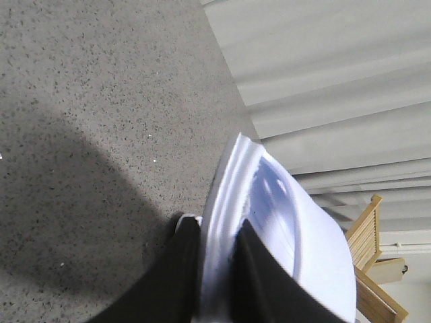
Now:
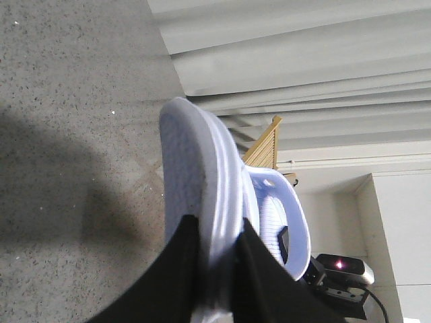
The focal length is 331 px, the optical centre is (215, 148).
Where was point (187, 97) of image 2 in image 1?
hidden
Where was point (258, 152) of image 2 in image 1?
[359, 233]
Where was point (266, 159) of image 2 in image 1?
[367, 242]
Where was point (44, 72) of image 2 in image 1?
[164, 171]
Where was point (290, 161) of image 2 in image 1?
[396, 244]
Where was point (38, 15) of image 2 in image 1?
[162, 125]
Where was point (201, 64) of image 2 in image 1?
[290, 146]
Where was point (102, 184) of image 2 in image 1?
hidden
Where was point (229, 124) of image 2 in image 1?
[322, 203]
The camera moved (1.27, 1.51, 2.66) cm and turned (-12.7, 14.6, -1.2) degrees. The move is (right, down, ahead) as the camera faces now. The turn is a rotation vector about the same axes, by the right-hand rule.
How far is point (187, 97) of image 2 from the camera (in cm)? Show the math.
In image 1: hidden, so can't triangulate
Depth by eye: about 98.3 cm
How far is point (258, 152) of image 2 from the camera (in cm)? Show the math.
In image 1: (359, 233)
Lens distortion: small
Without the rotation = (359, 233) rotated by (12.7, -14.6, 1.2) degrees = (263, 156)
Disparity in x = 263 - 258 = 5 px, too small to triangulate
Depth by eye: about 103.3 cm
